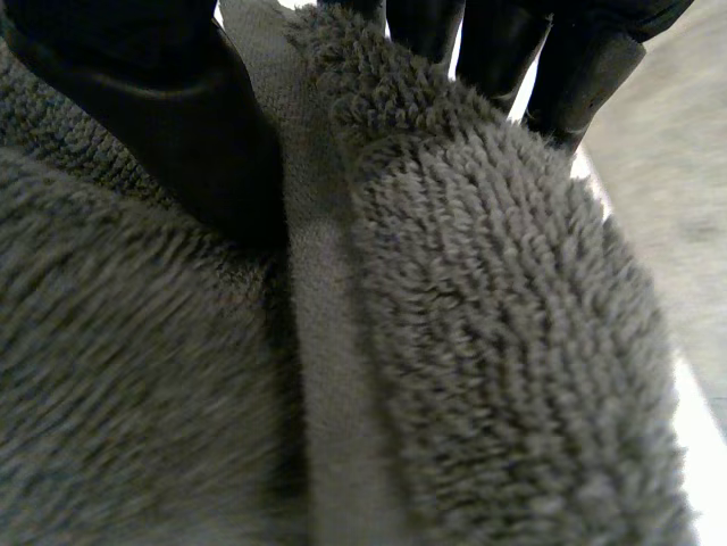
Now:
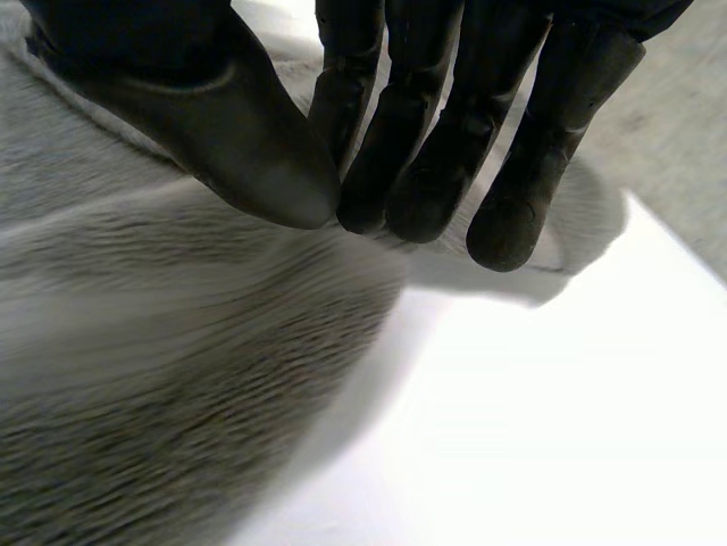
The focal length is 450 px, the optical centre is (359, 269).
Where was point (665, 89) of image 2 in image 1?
out of view
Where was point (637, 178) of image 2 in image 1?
[676, 298]
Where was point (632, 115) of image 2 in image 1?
[700, 221]
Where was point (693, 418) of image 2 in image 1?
out of view
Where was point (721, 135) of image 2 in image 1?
out of view
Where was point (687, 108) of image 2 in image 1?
out of view
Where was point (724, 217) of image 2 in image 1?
out of view
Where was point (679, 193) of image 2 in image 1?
[721, 338]
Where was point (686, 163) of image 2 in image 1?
out of view
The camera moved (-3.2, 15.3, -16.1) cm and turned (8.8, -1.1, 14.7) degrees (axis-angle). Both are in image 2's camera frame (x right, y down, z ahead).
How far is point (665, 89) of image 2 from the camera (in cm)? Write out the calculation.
Match in image 1: out of view, so can't triangulate
Estimated depth ≈ 62.0 cm
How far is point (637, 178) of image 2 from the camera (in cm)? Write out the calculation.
Match in image 1: (676, 298)
Lens distortion: small
With the camera's turn undone = (676, 298) rotated by (-8.8, 1.1, -14.7) degrees = (697, 283)
Disparity in y = 283 - 178 = 105 px
Pixels from centre = 283 - 269 = 14 px
Depth = (focal length · move down - pixels from centre · move ahead) / disparity = (450 · 15.3 - 14 · (-16.1)) / 105 = (6885 - (-225.4)) / 105 = 7110.4 / 105 = 67.7 cm
